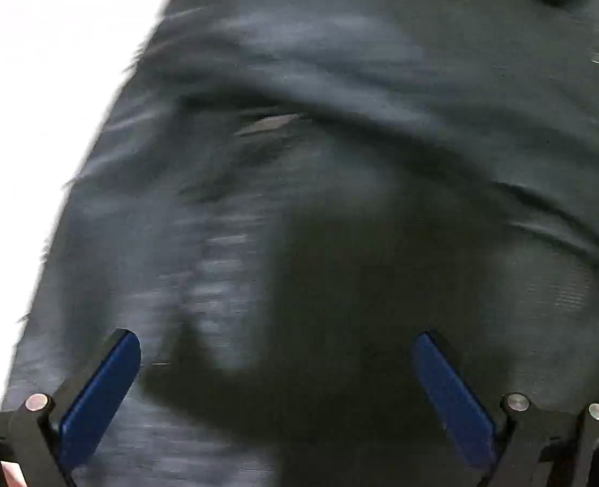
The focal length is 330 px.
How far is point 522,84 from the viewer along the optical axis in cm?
13.2

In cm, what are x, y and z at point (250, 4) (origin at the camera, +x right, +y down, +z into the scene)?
(-2.5, -13.3, 14.9)

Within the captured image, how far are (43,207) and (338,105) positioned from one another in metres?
0.190

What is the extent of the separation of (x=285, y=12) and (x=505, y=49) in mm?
122

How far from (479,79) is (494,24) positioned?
48 millimetres

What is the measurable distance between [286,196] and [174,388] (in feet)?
0.330

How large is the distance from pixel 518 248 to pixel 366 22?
13.4cm

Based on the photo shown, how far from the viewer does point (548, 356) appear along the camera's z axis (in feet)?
0.401

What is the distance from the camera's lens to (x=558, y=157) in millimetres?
131

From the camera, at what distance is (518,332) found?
0.421 feet

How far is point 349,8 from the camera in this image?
0.141m

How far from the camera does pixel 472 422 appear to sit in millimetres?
69

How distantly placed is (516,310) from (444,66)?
0.121 meters

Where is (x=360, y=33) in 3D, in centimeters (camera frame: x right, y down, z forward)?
(3.2, -10.3, 13.9)

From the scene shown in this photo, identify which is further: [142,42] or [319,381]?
[142,42]

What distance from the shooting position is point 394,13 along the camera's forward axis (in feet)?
0.454

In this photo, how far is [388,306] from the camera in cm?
13.7

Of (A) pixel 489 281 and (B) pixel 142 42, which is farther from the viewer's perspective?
(B) pixel 142 42

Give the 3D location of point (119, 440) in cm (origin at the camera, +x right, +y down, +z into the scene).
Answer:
(-8.9, 10.1, 12.9)

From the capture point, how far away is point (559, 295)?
126 mm
